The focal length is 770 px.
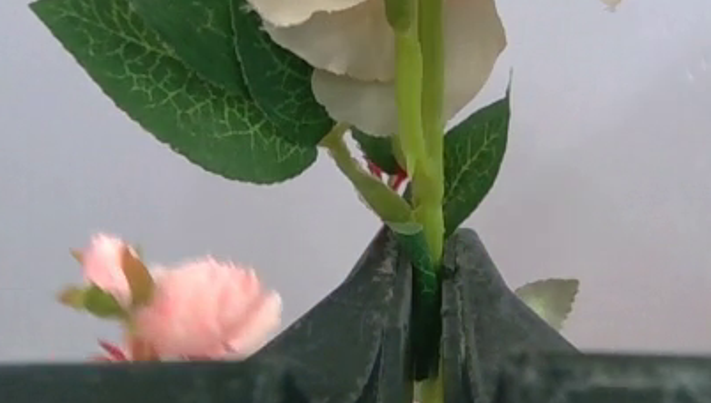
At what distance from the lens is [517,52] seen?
1.900ft

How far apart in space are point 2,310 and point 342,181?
0.281 metres

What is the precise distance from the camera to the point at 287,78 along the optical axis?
0.354 feet

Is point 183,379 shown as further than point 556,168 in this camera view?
No

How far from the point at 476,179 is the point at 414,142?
24 millimetres

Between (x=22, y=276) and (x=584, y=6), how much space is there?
1.576ft

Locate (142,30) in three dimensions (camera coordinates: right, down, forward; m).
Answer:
(-0.030, -0.024, 0.111)

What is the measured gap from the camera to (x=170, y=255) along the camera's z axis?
0.624 m

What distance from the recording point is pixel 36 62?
1.802ft

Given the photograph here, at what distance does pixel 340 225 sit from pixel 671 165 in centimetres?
28.8

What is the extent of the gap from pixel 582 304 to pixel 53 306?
1.464 ft

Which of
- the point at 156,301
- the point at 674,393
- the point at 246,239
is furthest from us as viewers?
the point at 246,239

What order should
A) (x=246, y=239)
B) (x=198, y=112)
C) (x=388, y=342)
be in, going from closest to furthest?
(x=388, y=342) → (x=198, y=112) → (x=246, y=239)

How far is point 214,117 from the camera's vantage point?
112mm

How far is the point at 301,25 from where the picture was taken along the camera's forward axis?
9.8cm

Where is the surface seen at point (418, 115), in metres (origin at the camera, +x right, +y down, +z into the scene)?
(0.009, -0.012, 0.108)

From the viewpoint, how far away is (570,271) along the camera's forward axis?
0.671m

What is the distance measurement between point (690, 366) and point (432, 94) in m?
0.078

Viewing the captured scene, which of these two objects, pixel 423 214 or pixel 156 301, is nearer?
pixel 423 214

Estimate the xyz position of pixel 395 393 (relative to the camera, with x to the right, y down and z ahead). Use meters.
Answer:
(0.004, 0.020, 0.082)

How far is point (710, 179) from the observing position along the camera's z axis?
64.5 centimetres

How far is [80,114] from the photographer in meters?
0.568

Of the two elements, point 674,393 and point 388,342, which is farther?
point 388,342
